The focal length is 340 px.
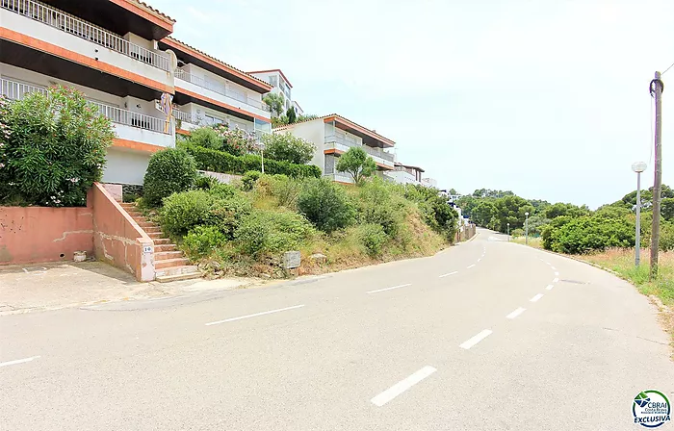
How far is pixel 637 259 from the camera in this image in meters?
15.0

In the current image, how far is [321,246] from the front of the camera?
1447 cm

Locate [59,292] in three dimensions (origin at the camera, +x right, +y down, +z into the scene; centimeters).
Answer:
(-664, 185, 823)

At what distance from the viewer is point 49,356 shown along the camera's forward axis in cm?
459

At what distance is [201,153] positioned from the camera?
685 inches

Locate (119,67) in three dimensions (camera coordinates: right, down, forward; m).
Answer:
(-9.78, -6.65, 15.52)

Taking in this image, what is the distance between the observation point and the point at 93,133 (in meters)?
12.2

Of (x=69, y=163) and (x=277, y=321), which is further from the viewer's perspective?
(x=69, y=163)

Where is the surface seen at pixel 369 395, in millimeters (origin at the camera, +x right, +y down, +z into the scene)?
(336, 1879, 3586)

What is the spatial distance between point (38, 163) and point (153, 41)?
10.6 m

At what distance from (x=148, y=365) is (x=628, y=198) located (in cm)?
9539

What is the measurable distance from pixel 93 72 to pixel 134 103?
2793 mm

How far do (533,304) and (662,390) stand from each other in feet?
15.1

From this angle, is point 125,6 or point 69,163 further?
point 125,6

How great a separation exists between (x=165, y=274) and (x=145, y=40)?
14337 mm

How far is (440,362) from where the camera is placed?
4.55m

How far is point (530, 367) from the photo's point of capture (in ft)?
14.6

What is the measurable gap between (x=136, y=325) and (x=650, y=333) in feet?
30.3

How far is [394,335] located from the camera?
560cm

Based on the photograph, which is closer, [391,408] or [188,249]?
[391,408]

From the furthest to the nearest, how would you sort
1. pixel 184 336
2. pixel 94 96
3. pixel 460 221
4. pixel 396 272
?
pixel 460 221 > pixel 94 96 > pixel 396 272 > pixel 184 336

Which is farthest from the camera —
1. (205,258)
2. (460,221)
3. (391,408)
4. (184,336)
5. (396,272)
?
(460,221)

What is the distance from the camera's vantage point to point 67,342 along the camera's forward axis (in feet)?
16.9
